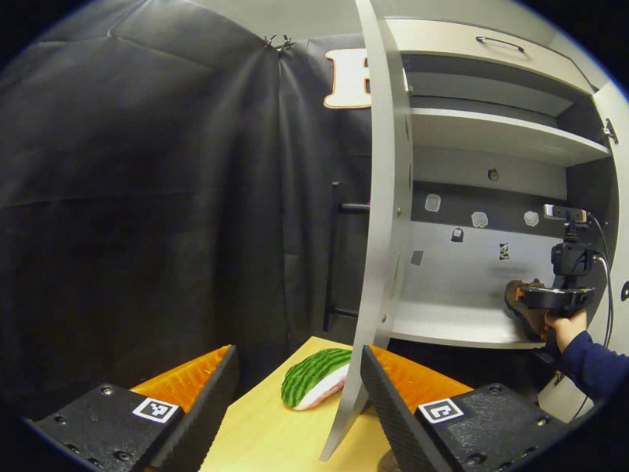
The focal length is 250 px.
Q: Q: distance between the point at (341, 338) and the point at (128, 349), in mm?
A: around 727 mm
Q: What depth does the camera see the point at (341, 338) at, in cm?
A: around 85.8 cm
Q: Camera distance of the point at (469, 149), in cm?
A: around 45.8 cm
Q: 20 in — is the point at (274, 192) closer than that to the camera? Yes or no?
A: no
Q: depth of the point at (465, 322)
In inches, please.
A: around 16.3 in
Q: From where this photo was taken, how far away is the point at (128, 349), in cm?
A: around 33.0 cm
